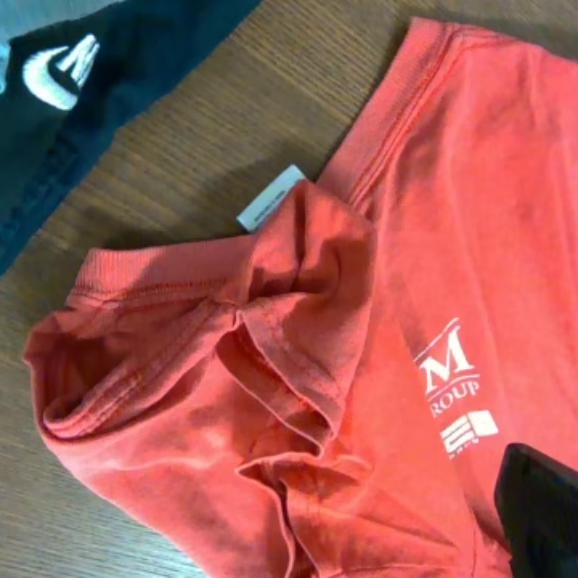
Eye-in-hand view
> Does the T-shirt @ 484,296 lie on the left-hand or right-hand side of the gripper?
Right.
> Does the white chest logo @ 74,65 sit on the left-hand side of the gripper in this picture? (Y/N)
Y.
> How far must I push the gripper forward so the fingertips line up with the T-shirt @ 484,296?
15.6 cm.
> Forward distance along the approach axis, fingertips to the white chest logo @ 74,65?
9.2 cm.
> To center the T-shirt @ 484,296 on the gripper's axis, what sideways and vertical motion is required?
Right 11.5 cm, down 4.2 cm.
